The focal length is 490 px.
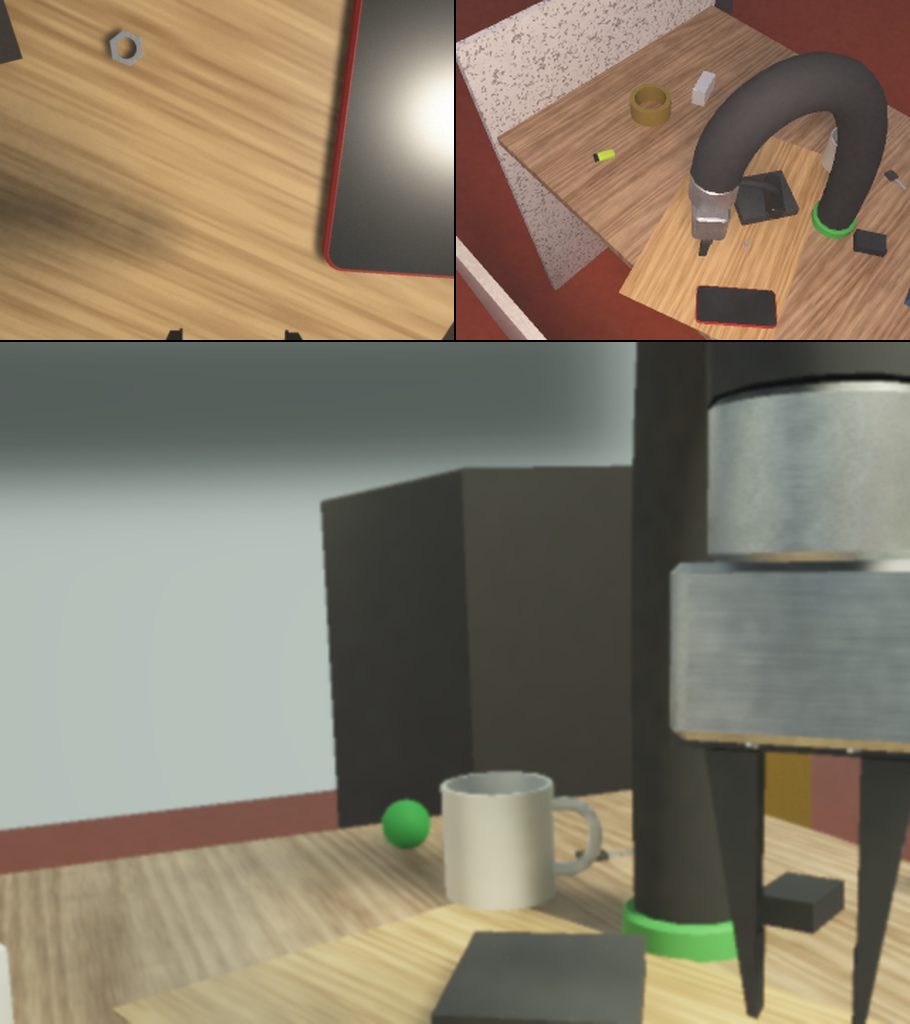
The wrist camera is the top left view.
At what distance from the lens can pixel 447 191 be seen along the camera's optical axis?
0.224 m

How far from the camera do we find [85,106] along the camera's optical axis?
219mm

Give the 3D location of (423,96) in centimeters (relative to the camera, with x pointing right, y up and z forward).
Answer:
(8.4, 3.2, 21.3)

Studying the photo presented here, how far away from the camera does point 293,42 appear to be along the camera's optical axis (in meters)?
0.214

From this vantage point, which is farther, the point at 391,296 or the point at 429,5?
the point at 391,296

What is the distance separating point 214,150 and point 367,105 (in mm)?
70

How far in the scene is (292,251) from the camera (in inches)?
9.42

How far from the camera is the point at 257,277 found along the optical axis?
0.795 feet

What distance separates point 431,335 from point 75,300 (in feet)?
0.587

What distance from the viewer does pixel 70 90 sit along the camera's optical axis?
217 mm

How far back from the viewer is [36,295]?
243 millimetres

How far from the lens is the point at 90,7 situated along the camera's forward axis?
0.684 ft

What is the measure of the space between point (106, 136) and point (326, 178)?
10.2 centimetres

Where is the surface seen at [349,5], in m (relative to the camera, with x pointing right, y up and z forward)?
(0.052, 0.070, 0.210)

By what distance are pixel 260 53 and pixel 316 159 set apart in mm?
55

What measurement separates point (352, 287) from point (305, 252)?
3.0 cm

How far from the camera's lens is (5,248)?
23.6cm

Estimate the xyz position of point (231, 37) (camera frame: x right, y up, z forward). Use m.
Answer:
(0.002, 0.057, 0.213)

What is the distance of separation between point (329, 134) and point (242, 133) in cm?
3.9
